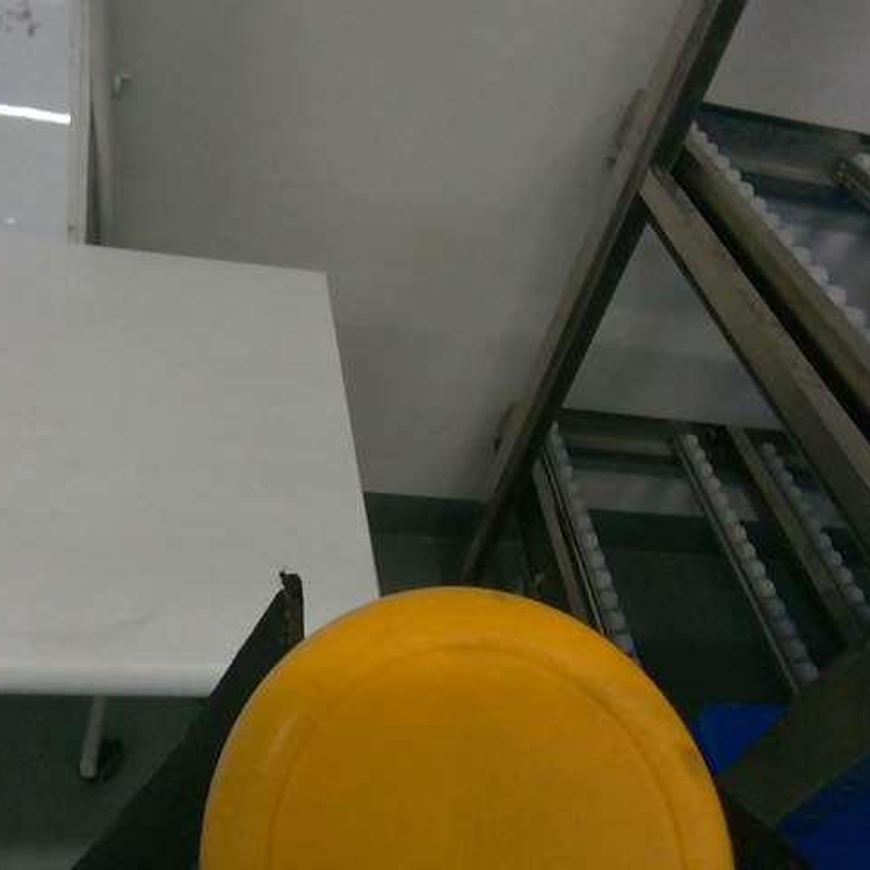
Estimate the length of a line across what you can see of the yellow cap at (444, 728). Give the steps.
Physical size ≈ 4.0 cm
Opposite edges: (234, 728), (686, 728)
Size in pixels = 686 - 234 = 452 px
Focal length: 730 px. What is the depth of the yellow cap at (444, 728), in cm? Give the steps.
Distance from the camera = focal length * physical size / size in pixels = 730 * 4.0 / 452 = 6.5 cm
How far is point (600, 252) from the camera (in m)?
0.952
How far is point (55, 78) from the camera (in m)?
0.688
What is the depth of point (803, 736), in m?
0.584
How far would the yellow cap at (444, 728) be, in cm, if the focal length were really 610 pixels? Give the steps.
Distance from the camera = focal length * physical size / size in pixels = 610 * 4.0 / 452 = 5.4 cm
